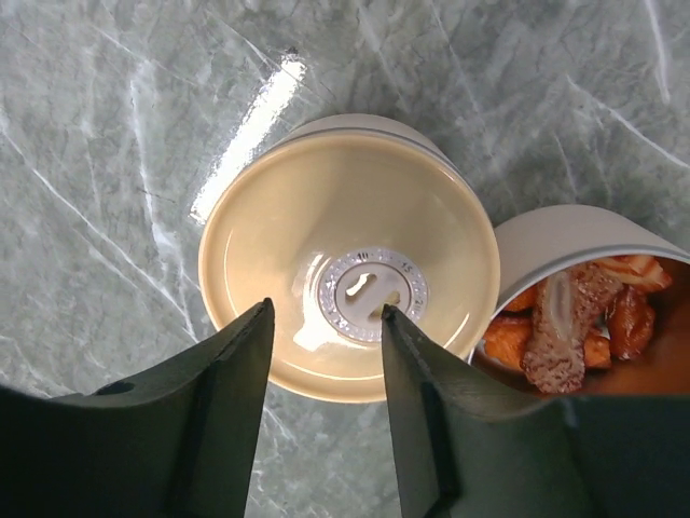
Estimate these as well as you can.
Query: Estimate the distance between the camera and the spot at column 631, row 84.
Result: 0.191 m
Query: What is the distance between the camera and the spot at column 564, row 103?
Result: 0.196 m
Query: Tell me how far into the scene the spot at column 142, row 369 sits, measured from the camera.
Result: 0.281 m
